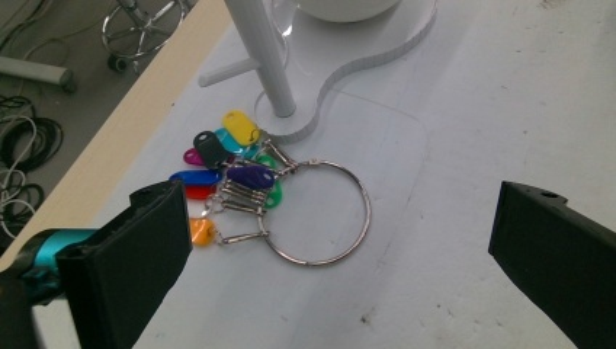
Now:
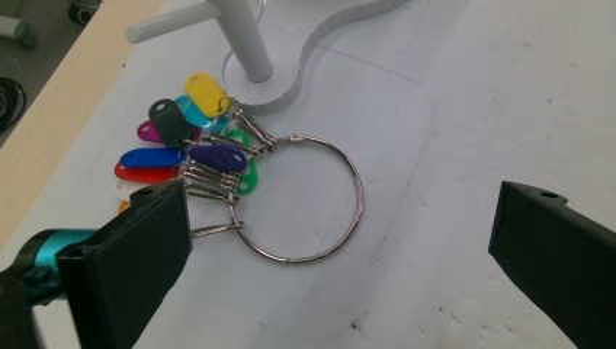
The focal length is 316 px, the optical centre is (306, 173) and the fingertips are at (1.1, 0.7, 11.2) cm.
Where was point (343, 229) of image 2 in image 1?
[353, 237]
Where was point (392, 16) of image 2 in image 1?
[392, 65]
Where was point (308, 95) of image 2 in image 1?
[324, 128]
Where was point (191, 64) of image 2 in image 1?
[227, 104]
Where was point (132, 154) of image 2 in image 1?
[178, 175]
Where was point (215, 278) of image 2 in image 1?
[245, 278]
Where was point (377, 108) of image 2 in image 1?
[381, 138]
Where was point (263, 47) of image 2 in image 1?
[289, 89]
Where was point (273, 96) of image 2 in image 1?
[296, 128]
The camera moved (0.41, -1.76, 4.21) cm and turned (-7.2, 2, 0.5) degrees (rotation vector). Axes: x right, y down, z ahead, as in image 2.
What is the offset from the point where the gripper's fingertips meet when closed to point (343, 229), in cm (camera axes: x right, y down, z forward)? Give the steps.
Match in image 1: (353, 237)
Lens distortion: small
Without the rotation = (353, 237) rotated by (7.2, -2, -0.5) degrees = (341, 196)
Shift in y = 196 - 229 = -33 px
Pixels from centre = 196 - 173 = 23 px
Depth = (focal length * move down - pixels from centre * move ahead) / shift = (316 * (-1.76) - 23 * 4.21) / (-33) = (-556.16 - 96.83) / (-33) = -652.99 / (-33) = 19.8 cm
Right of the camera = (x - centre x) * depth / focal length = (343 - 306) * 19.8 / 316 = 2.3 cm
Down from the camera = (y - centre y) * depth / focal length = (229 - 173) * 19.8 / 316 = 3.5 cm
From the fingertips = (right, down, depth) - fingertips = (2.3, 3.5, 19.8) - (1.1, 0.7, 11.2) = (1.2, 2.8, 8.6) cm
Would closing now pinch that exact spot? no
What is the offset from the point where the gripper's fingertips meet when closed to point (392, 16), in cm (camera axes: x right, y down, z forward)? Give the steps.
Match in image 1: (392, 65)
Lens distortion: small
Without the rotation = (392, 65) rotated by (7.2, -2, -0.5) degrees = (383, 19)
Shift in x = 383 - 392 = -9 px, too small to triangulate
Depth ≈ 23.8 cm
Right of the camera = (x - centre x) * depth / focal length = (392 - 306) * 23.8 / 316 = 6.5 cm
Down from the camera = (y - centre y) * depth / focal length = (16 - 173) * 23.8 / 316 = -11.8 cm
From the fingertips = (right, down, depth) - fingertips = (6.5, -11.8, 23.8) - (1.1, 0.7, 11.2) = (5.4, -12.5, 12.6) cm
Would closing now pinch that exact spot? no
